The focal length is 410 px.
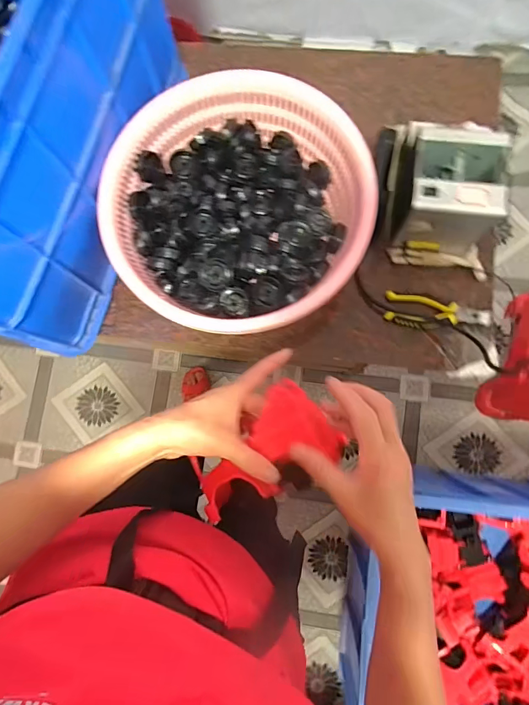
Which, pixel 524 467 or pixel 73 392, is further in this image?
pixel 73 392

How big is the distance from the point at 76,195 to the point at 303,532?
1123mm

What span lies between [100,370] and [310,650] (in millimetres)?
1097

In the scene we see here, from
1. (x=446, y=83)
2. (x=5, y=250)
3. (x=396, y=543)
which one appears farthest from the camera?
(x=446, y=83)

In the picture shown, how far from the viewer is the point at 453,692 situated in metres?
0.767

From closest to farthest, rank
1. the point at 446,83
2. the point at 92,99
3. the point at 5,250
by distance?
1. the point at 5,250
2. the point at 92,99
3. the point at 446,83

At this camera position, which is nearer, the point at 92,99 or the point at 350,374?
the point at 92,99

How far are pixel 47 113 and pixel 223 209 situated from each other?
0.279 m

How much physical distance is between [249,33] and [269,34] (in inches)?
3.03

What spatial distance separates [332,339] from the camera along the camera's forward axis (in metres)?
0.702

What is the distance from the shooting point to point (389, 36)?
1.378 meters

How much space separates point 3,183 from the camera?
43.3 cm

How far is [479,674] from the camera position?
0.778 metres

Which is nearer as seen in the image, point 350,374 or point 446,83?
point 446,83

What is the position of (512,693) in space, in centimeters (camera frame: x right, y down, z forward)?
(46.7, 64.4, 76.7)

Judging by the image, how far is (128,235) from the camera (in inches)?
24.53

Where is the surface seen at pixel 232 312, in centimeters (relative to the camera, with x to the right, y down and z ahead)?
(-4.8, -6.1, 61.5)

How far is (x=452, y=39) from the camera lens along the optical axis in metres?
1.375

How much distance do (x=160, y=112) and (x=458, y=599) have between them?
1041 millimetres

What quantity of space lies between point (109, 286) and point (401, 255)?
1.638ft

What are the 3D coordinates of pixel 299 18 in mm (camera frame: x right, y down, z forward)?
(118, -1131, 1377)

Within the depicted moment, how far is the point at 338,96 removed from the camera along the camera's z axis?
73.3cm

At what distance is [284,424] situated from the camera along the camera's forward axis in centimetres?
39.1
